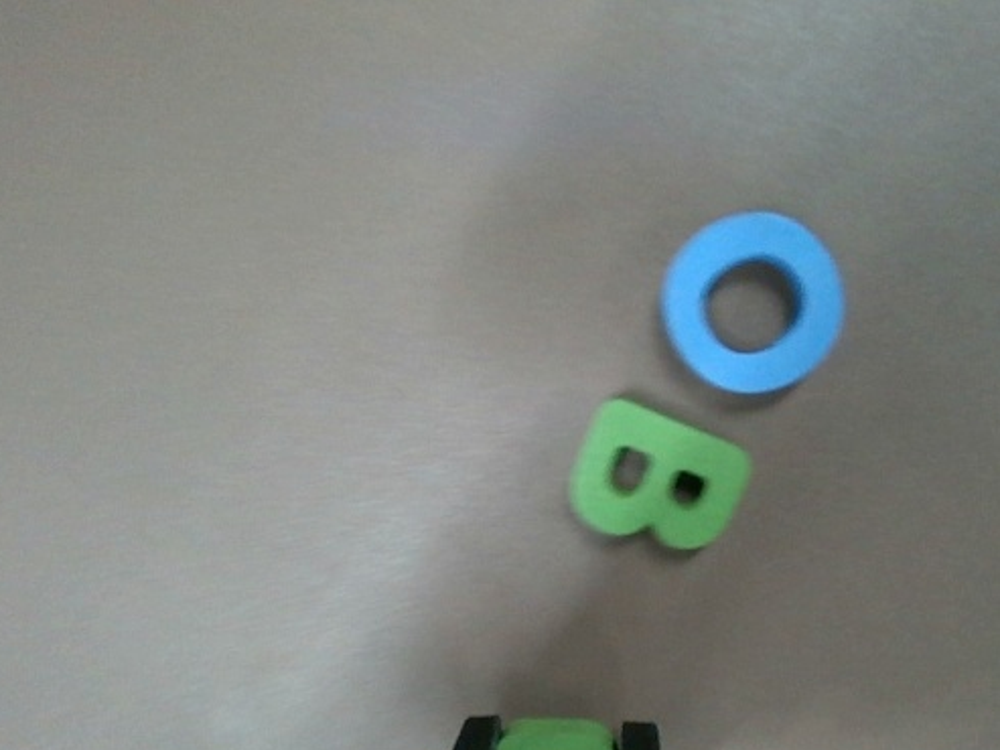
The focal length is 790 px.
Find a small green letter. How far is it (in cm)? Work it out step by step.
Position in the image: (690, 489)
Edge pixels: (581, 452), (732, 513)
Span in the image = sqrt((732 - 581)**2 + (513 - 452)**2) = 163 px
True span ~ 3.1 cm
Depth = focal length * true span / span in the image = 790 * 3.1 / 163 = 15.0 cm
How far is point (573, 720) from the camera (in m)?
0.15
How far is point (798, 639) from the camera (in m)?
0.16
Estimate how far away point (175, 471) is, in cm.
15.9
